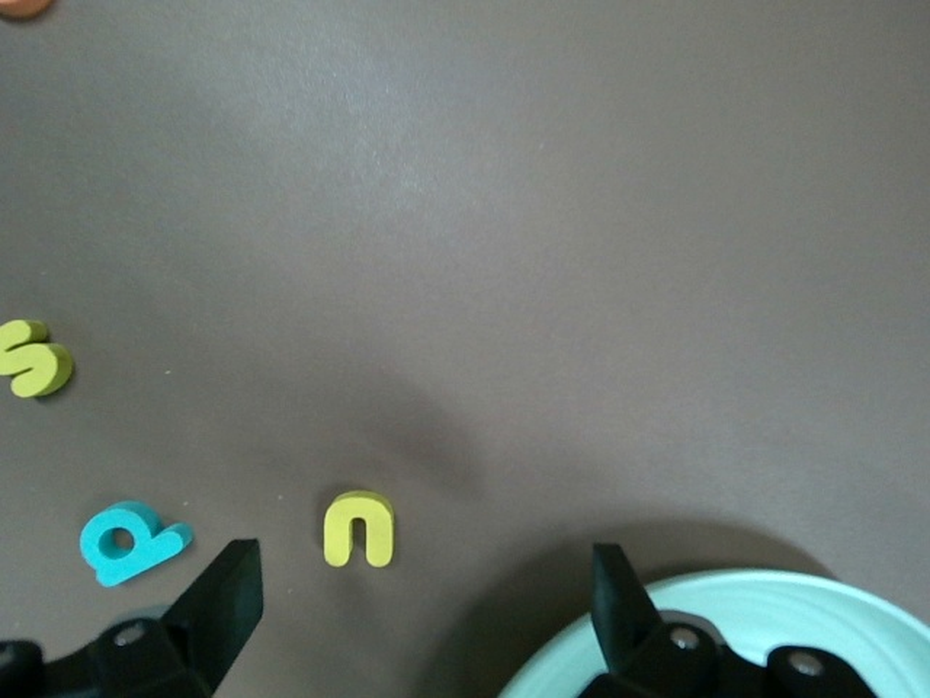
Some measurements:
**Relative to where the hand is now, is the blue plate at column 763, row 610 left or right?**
right

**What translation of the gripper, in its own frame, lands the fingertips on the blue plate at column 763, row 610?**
11.6 cm to the right; 3.6 cm down; 2.9 cm forward

